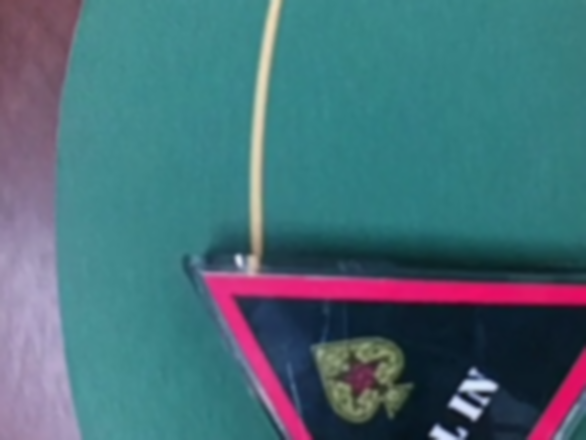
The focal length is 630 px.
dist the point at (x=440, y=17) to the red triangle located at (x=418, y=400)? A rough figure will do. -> 6 centimetres
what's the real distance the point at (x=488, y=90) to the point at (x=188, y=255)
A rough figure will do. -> 5 centimetres
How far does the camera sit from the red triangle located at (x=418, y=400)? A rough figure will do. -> 8 centimetres
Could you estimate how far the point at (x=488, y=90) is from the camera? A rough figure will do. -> 9 centimetres
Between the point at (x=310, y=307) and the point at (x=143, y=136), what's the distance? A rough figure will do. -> 4 centimetres
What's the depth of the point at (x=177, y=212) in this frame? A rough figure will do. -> 10 centimetres
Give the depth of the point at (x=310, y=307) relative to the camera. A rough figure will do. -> 9 centimetres
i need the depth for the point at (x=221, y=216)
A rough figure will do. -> 10 centimetres
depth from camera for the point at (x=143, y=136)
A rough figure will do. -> 10 centimetres
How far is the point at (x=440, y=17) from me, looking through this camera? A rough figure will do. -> 9 centimetres
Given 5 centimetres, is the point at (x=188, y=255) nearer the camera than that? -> No
